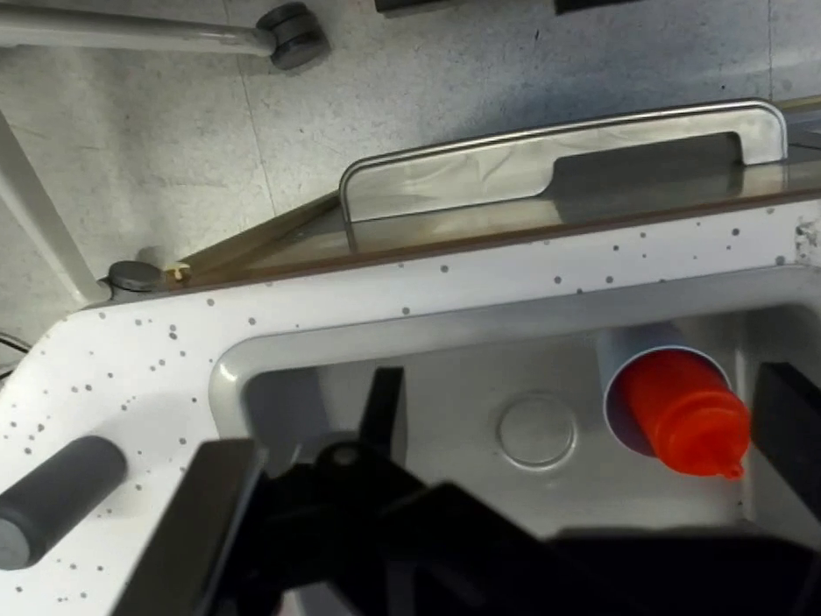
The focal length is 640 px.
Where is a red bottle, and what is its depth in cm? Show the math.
Position in the image: (693, 412)
Endpoints: (649, 447), (729, 389)
Span in the image = sqrt((729 - 649)^2 + (447 - 389)^2) = 99 px
Actual span: about 3.4 cm
Distance = focal length * actual span / span in the image = 640 * 3.4 / 99 = 22.0 cm
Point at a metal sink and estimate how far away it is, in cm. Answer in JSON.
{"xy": [527, 319], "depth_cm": 23.9}
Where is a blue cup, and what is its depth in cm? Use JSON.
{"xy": [635, 337], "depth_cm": 25.5}
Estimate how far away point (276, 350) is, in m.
0.252
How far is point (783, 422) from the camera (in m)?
0.146
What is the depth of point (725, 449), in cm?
21.3
